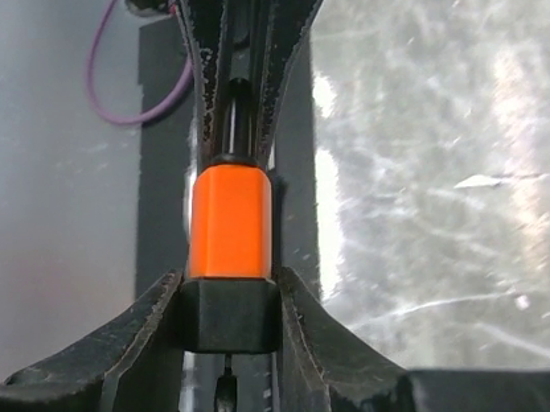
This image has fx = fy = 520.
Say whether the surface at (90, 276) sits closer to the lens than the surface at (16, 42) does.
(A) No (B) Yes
B
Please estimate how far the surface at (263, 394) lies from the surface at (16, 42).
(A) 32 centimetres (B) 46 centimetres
B
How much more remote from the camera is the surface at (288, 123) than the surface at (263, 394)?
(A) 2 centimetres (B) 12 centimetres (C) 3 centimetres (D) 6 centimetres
D
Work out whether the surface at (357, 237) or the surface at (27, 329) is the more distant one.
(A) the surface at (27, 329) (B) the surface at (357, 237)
A
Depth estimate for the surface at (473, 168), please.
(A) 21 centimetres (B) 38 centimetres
B
